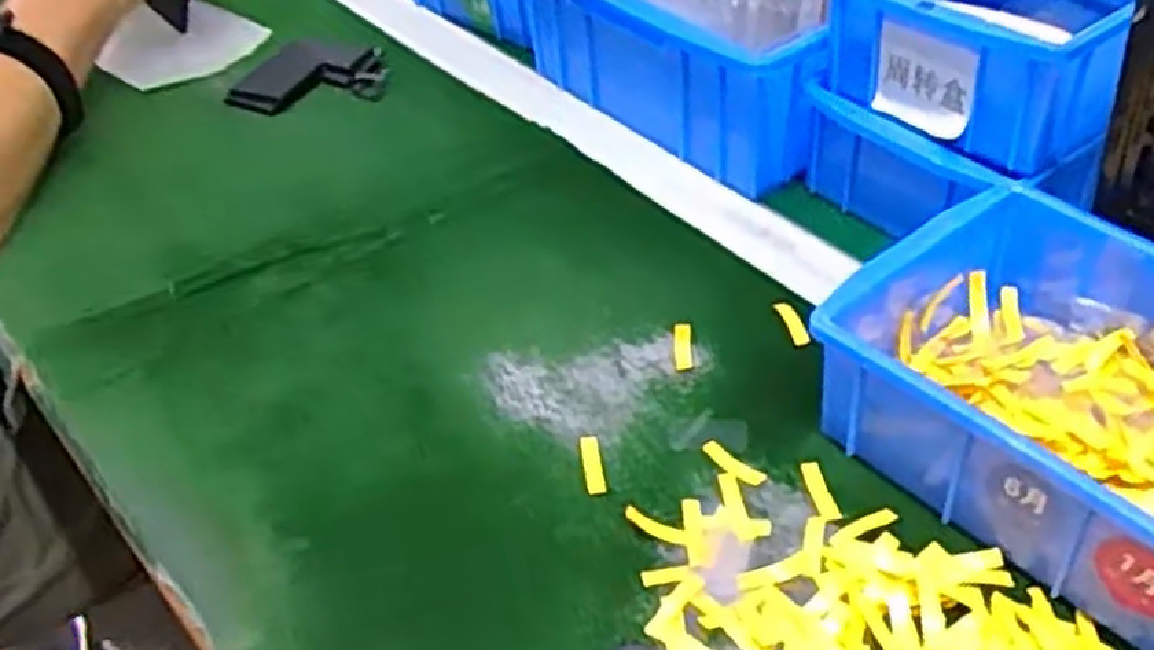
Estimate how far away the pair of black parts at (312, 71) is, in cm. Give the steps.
Edge pixels: (224, 97), (386, 70)
Real size: about 10.2 cm
Size in pixels = sqrt((386 - 224)^2 + (97 - 70)^2) = 164 px
Focal length: about 1060 px
Distance = focal length * real size / size in pixels = 1060 * 10.2 / 164 = 65.9 cm
